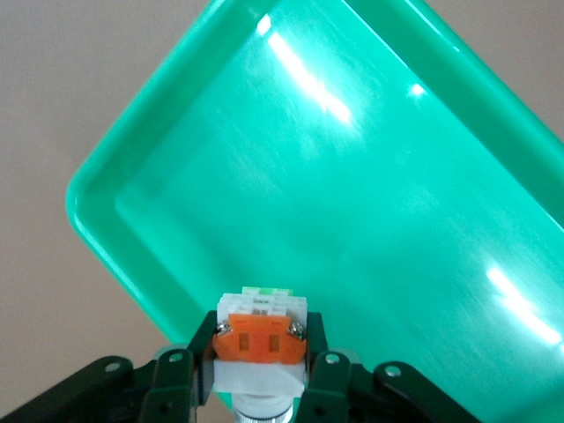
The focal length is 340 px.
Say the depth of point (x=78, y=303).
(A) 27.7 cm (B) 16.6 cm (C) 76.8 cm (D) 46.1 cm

A

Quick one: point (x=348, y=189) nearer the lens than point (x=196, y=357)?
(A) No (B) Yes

A

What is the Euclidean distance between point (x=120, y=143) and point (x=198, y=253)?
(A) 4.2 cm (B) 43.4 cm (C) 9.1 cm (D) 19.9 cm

C

